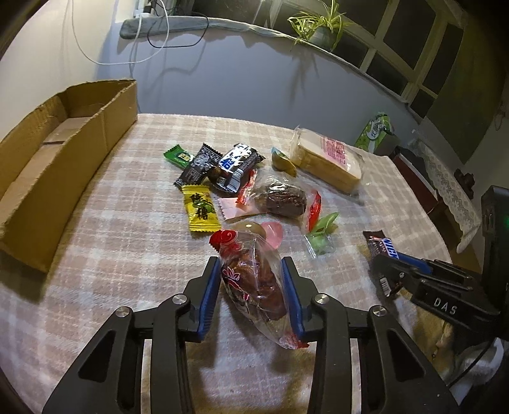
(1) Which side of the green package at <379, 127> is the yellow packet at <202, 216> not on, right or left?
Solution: Right.
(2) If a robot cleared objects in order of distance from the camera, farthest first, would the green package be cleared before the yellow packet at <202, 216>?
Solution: Yes.
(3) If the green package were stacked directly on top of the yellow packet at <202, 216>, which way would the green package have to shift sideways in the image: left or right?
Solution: Left.
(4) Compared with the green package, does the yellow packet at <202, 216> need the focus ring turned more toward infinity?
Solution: No.
